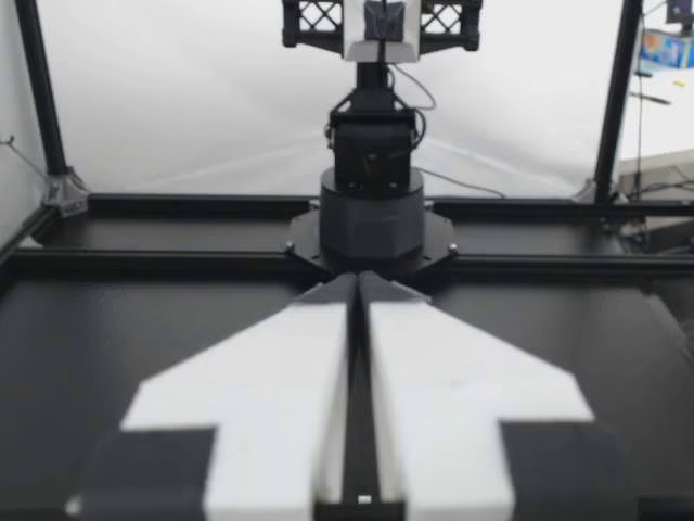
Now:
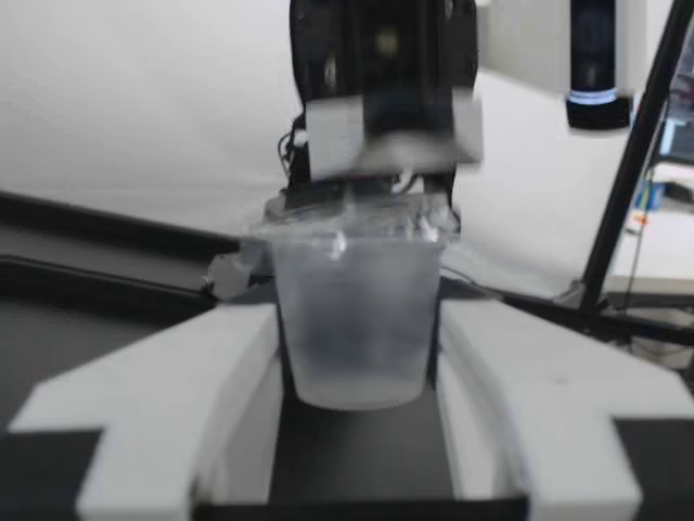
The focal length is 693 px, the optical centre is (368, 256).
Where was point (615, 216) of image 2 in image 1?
[612, 121]
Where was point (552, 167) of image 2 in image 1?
[557, 83]
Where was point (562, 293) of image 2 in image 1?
[579, 191]
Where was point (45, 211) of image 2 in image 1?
[160, 204]
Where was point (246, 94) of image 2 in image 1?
[291, 71]
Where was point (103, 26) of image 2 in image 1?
[168, 46]
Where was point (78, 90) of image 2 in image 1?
[160, 100]
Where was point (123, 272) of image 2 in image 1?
[228, 246]
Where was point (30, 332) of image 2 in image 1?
[179, 306]
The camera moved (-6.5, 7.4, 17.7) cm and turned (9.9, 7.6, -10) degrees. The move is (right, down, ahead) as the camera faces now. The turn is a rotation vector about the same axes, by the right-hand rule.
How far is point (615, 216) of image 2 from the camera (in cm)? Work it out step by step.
Same point in image 1: (612, 121)
Lens distortion: small
Corrected for the turn = (612, 121) rotated by (-9.9, -7.6, 10) degrees = (519, 279)
Parallax in x = 519 - 615 = -96 px
Pixels from centre = 519 - 368 = 151 px
Depth = (focal length * move right - pixels from centre * move ahead) / parallax = (693 * (-6.5) - 151 * 17.7) / (-96) = (-4504.5 - 2672.7) / (-96) = -7177.2 / (-96) = 74.8 cm
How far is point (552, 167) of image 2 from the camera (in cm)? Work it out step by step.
Same point in image 1: (557, 83)
Lens distortion: small
Corrected for the turn = (557, 83) rotated by (-9.9, -7.6, 10) degrees = (474, 234)
Parallax in x = 474 - 552 = -78 px
Pixels from centre = 474 - 368 = 106 px
Depth = (focal length * move right - pixels from centre * move ahead) / parallax = (693 * (-6.5) - 106 * 17.7) / (-78) = (-4504.5 - 1876.2) / (-78) = -6380.7 / (-78) = 81.8 cm
